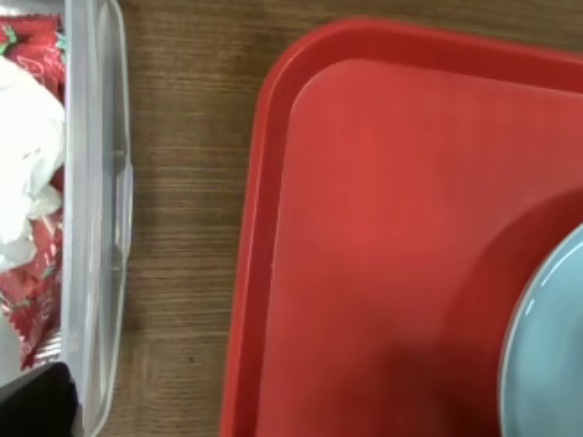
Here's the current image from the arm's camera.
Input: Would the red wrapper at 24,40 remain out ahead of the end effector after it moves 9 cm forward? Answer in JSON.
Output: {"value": true}
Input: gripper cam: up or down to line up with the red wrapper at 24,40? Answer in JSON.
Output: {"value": "up"}
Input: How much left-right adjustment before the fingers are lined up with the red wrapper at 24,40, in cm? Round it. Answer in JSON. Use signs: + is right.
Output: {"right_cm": -12}
